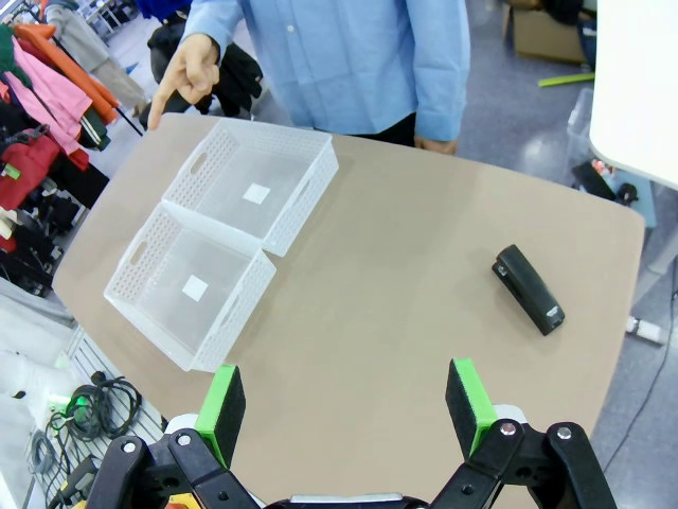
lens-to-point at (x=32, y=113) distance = 1.3 metres.
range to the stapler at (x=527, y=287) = 0.4 metres.
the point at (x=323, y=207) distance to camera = 0.6 metres.
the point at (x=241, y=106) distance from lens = 2.3 metres.
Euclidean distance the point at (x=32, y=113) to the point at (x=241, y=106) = 1.3 metres.
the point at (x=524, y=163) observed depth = 1.6 metres.
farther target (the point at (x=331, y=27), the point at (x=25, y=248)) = The point at (x=25, y=248).
